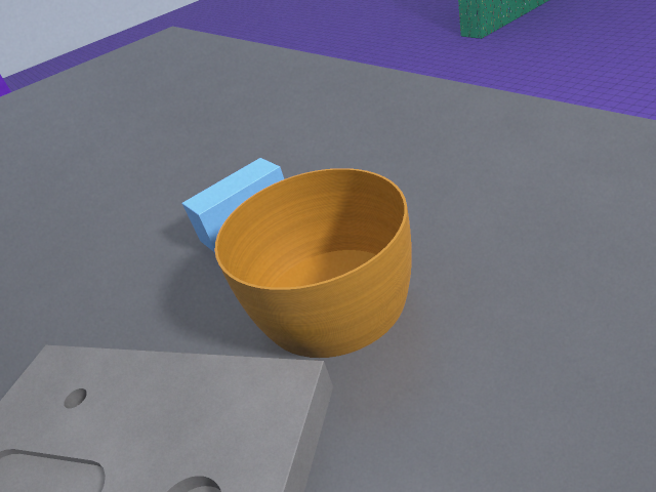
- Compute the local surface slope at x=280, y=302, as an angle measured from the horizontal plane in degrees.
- 88°
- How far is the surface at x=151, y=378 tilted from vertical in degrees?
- 90°
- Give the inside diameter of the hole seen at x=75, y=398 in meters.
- 0.012 metres
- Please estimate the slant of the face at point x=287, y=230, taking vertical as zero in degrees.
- 8°
